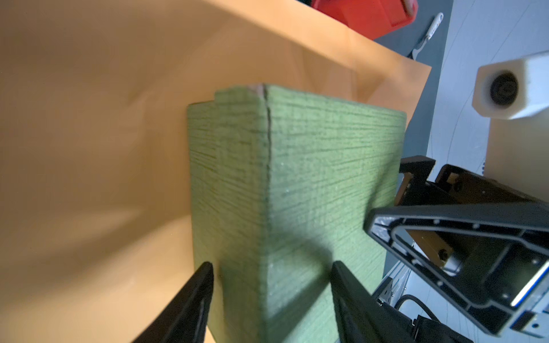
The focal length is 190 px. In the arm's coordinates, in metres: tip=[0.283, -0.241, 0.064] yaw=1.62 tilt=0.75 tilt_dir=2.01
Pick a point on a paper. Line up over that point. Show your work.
Paper: at (89, 149)
Where the gripper would land: (270, 276)
Gap right in the image ≈ -0.058 m
Gap up in the image ≈ 0.058 m
Image right, in the arm's axes = (cos(yaw), sin(yaw)) = (cos(1.62), sin(1.62)) = (-0.049, 0.999)
Image up, in the arm's axes = (-sin(yaw), cos(yaw)) = (-0.999, -0.049)
Move = gap right × image right + gap up × image up = -0.058 × (-0.049, 0.999) + 0.058 × (-0.999, -0.049) = (-0.055, -0.061) m
New position = tip + move = (0.283, -0.241) + (-0.055, -0.061) = (0.228, -0.302) m
Length of the move = √((-0.055)² + (-0.061)²) = 0.082 m
Lined up already (within 0.02 m)? 0.082 ≥ 0.02, so no
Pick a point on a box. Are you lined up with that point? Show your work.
Box: at (296, 178)
Where the gripper would land: (270, 276)
Gap right in the image ≈ -0.003 m
Gap up in the image ≈ 0.051 m
Image right, in the arm's axes = (cos(yaw), sin(yaw)) = (cos(1.62), sin(1.62)) = (-0.049, 0.999)
Image up, in the arm's axes = (-sin(yaw), cos(yaw)) = (-0.999, -0.049)
Move = gap right × image right + gap up × image up = -0.003 × (-0.049, 0.999) + 0.051 × (-0.999, -0.049) = (-0.051, -0.005) m
New position = tip + move = (0.283, -0.241) + (-0.051, -0.005) = (0.232, -0.246) m
Length of the move = √((-0.051)² + (-0.005)²) = 0.051 m
Lined up (within 0.02 m)? 0.051 ≥ 0.02, so no
